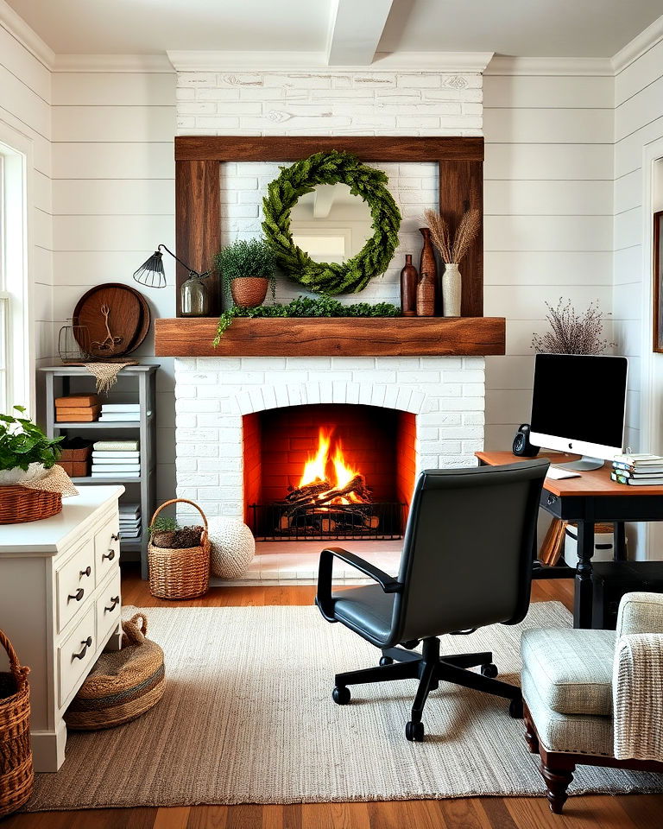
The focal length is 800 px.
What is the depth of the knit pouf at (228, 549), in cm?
429.3
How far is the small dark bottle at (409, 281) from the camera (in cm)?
449.2
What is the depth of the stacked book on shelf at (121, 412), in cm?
446.5
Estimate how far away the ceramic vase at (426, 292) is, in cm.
446.1
